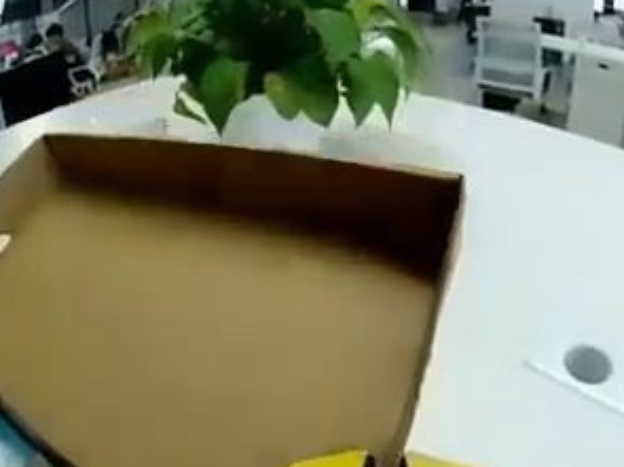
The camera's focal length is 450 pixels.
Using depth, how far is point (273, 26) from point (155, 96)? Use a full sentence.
Measured in 3D, the distance from point (273, 26) to point (155, 96) is 92.5 cm.
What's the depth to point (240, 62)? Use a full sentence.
Point (240, 62) is at a depth of 44.7 cm.
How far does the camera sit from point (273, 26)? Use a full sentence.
In camera coordinates, point (273, 26) has a depth of 44.7 cm.
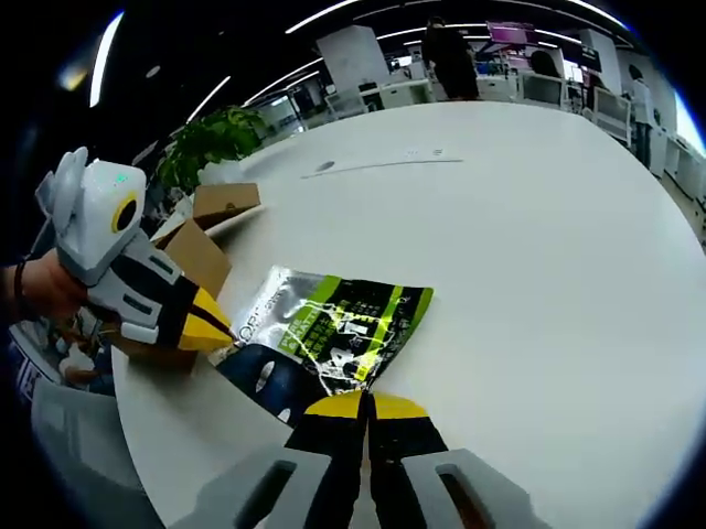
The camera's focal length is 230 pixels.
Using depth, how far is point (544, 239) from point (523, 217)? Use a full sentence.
Measured in 3D, the distance from point (544, 239) to point (523, 217) is 3.3 cm.
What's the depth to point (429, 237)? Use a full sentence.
Point (429, 237) is at a depth of 19.2 cm.
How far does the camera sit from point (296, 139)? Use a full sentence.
In camera coordinates, point (296, 139) has a depth of 84.9 cm.
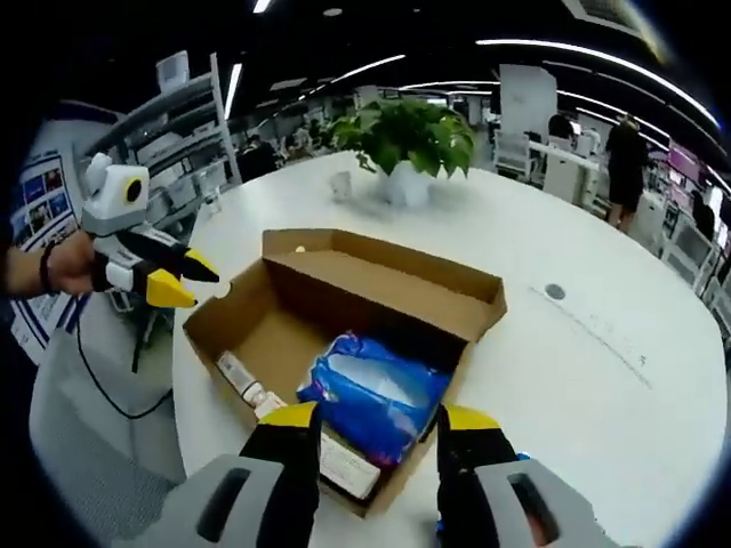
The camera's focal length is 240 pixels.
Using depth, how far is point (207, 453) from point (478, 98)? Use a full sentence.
Measured in 3D, the distance from point (207, 453) to point (478, 98) is 633.5 cm.
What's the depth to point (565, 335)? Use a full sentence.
Point (565, 335) is at a depth of 26.6 cm.
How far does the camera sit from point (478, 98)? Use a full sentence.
In camera coordinates, point (478, 98) has a depth of 378.1 cm.
